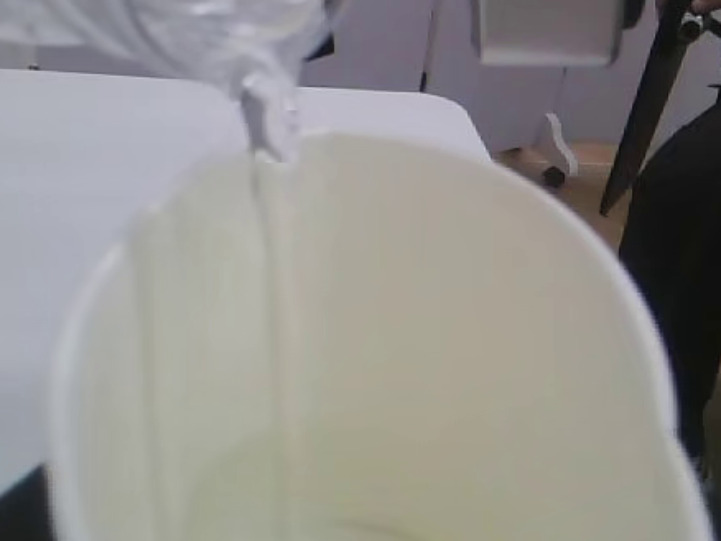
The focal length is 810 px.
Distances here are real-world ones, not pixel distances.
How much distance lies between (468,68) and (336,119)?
3.883 feet

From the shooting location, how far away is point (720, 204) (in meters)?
0.751

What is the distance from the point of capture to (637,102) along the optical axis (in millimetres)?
998

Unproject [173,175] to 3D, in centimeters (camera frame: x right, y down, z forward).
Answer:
(-9.0, -4.6, 38.7)

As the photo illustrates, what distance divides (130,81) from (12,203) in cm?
14.8

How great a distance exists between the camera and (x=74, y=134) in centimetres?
41.1

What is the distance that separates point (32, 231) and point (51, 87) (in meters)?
0.153

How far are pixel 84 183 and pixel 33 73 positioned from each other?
0.456 feet

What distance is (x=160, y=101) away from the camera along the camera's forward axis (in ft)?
1.498

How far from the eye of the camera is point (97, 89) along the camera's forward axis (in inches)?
18.13

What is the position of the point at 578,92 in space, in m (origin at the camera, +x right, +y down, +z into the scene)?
(0.447, -0.365, 1.658)

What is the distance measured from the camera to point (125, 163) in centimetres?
39.2

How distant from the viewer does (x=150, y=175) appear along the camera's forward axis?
1.263 ft

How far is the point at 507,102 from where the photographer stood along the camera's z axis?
1637 millimetres

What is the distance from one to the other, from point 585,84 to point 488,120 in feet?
0.688

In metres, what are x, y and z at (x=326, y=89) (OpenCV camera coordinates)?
(-0.020, -0.109, 0.478)

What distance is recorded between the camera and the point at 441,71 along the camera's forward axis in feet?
5.108
